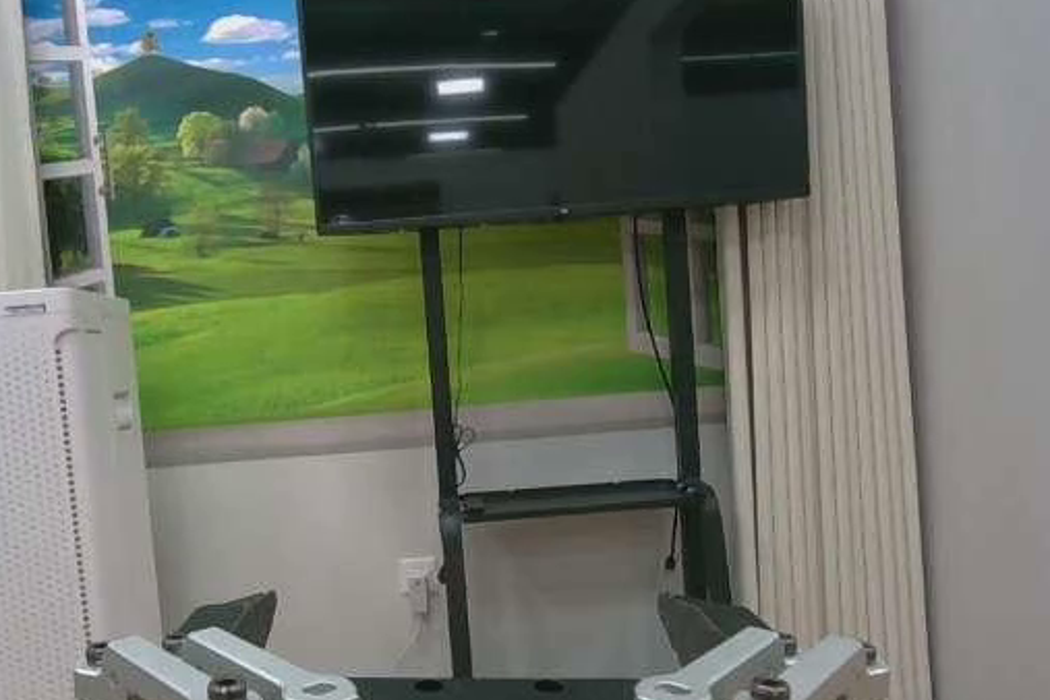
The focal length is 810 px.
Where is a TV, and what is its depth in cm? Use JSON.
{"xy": [547, 71], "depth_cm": 155.6}
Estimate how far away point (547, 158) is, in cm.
157.3
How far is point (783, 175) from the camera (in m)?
1.576
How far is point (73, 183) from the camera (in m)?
1.862
